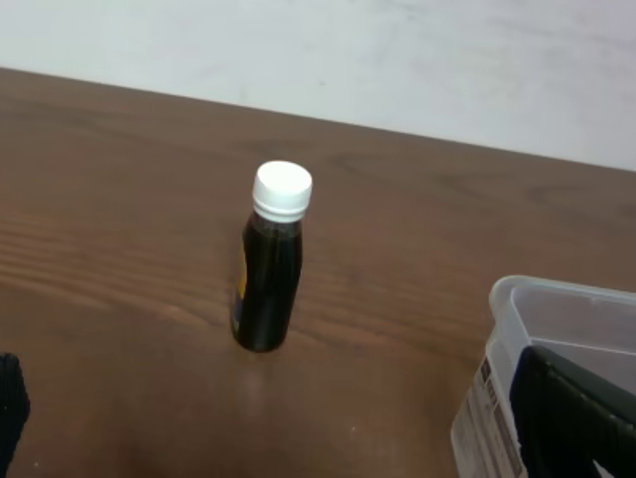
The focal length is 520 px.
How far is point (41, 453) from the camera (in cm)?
24.1
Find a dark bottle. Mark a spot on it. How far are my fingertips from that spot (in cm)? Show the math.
Where the fingertips would meet: at (252, 376), depth ≈ 9.5 cm
Dark bottle: at (282, 185), depth ≈ 25.9 cm
Ahead = object depth - fingertip depth = 25.9 - 9.5 = 16.4 cm
Right of the fingertips ≈ 1.3 cm
Down from the fingertips ≈ -3.8 cm
Distance = √(ahead² + right² + down²) = √(16.4² + 1.3² + (-3.8)²) = 16.9 cm
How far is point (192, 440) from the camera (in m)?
0.257
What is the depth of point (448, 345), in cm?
33.4
